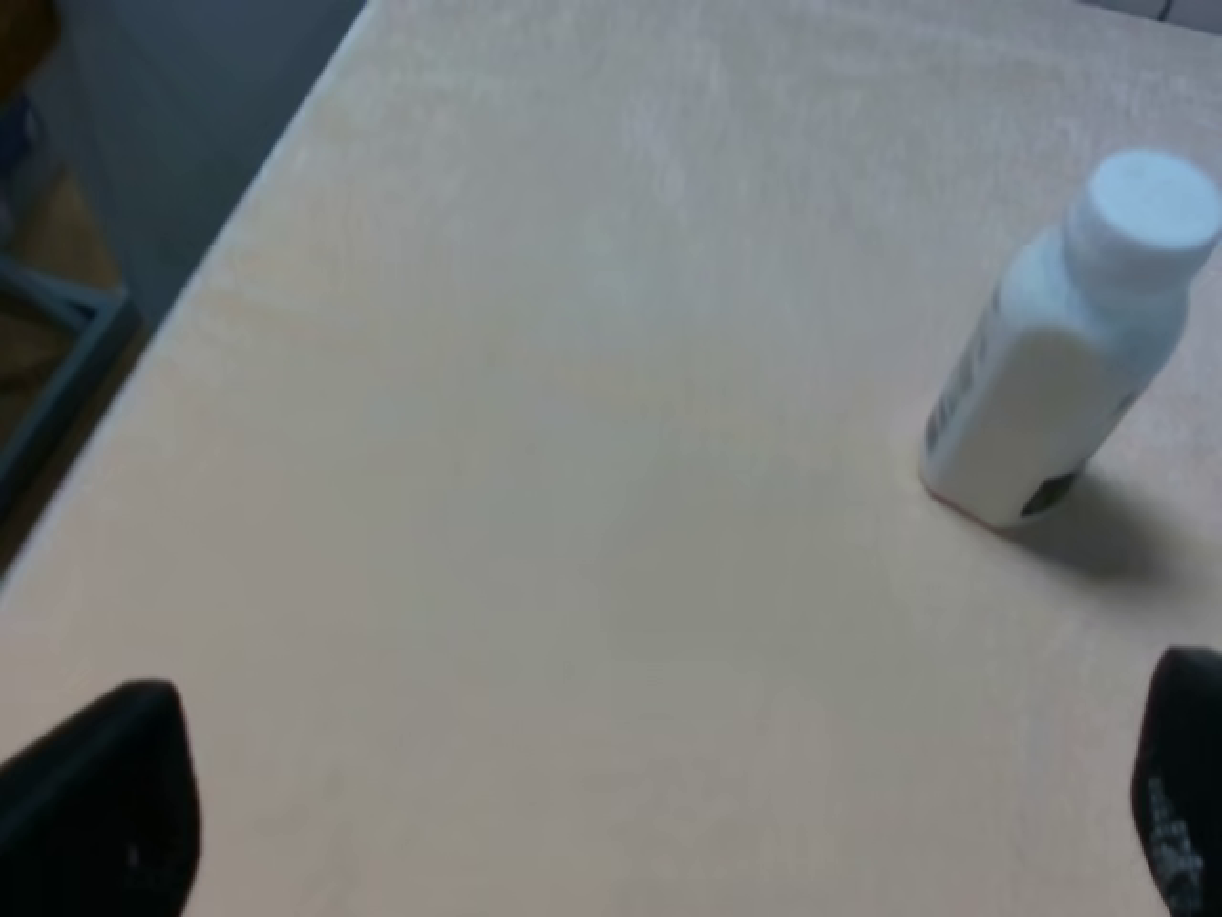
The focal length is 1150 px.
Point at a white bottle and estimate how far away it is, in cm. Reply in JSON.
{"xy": [1060, 352], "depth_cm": 35.6}
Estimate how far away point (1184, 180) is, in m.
0.331
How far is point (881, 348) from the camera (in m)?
0.487
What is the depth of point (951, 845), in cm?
36.3
